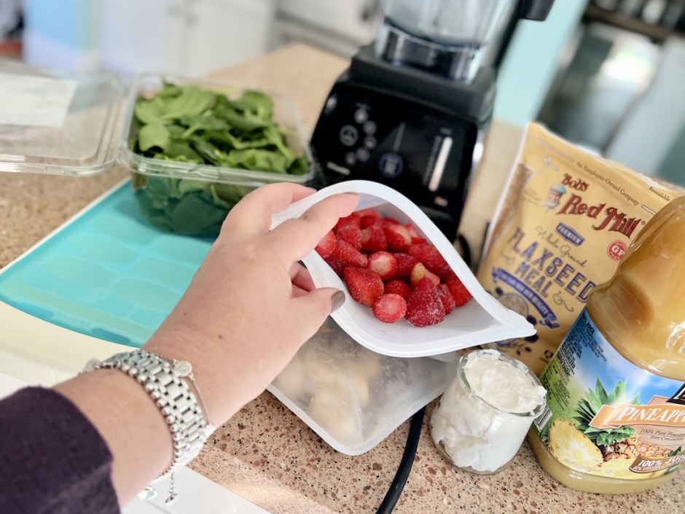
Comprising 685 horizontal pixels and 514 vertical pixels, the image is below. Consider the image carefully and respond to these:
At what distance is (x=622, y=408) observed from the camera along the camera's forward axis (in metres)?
0.47

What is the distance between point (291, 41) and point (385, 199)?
2750mm

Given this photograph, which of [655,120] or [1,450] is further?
[655,120]

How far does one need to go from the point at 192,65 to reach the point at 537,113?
1845 mm

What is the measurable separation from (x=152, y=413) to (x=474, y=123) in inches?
20.9

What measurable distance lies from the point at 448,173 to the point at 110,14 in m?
2.67

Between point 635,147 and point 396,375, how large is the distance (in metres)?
2.98

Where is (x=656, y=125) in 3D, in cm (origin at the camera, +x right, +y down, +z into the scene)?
(172, -72, 288)

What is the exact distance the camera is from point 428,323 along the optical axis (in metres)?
0.57

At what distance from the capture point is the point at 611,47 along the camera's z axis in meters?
2.78

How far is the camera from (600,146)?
123 inches

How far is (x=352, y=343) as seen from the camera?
60 centimetres

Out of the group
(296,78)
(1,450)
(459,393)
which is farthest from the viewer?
(296,78)

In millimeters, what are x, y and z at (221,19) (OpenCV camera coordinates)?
(-613, -1208, 2702)

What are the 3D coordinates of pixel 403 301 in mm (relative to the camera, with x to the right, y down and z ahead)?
(65, 48, 566)

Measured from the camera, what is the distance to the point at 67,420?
0.35m

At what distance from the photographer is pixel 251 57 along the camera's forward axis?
2982 millimetres

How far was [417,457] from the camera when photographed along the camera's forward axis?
55cm

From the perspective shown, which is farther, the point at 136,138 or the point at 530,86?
the point at 530,86

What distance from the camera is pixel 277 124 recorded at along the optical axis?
3.02 ft

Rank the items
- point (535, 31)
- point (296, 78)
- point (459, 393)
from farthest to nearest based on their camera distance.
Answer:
1. point (535, 31)
2. point (296, 78)
3. point (459, 393)

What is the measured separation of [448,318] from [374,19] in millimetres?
2517

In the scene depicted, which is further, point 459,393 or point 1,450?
point 459,393
